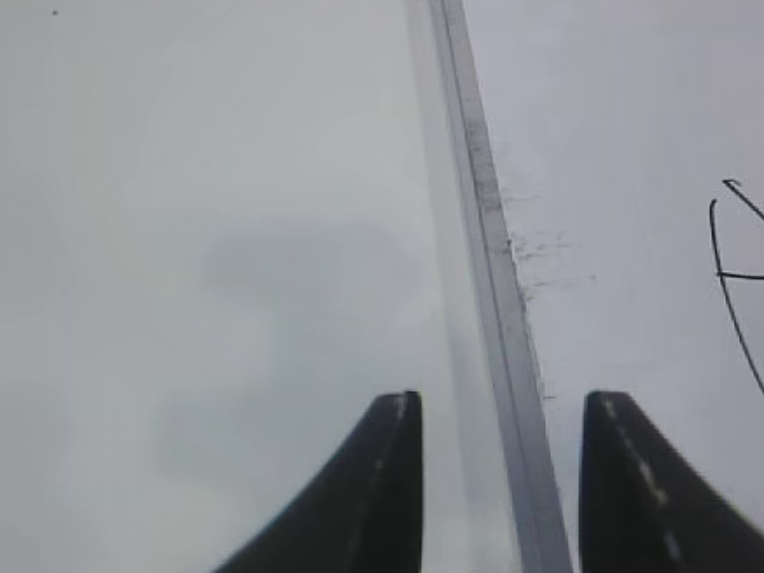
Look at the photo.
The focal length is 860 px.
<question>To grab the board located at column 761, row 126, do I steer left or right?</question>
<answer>Right.</answer>
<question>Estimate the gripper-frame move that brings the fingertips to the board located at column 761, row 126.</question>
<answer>13.1 cm right, 3.0 cm down, 31.6 cm forward.</answer>
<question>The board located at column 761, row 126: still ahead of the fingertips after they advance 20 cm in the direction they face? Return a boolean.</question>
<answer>True</answer>
